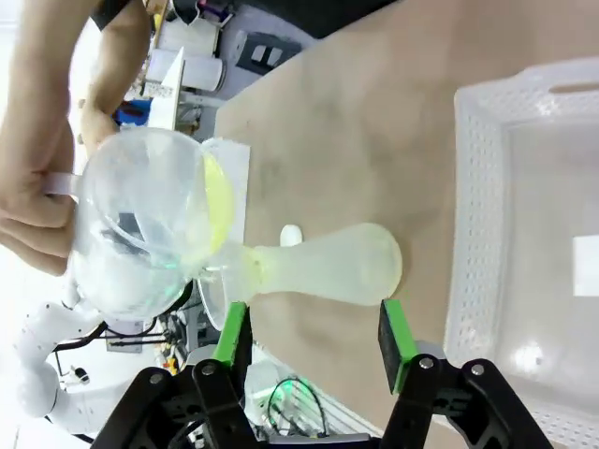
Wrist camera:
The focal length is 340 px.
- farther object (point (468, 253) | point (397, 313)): point (468, 253)
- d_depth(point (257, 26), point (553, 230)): 2.448m
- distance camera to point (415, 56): 0.371m
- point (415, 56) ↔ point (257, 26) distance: 2.880m
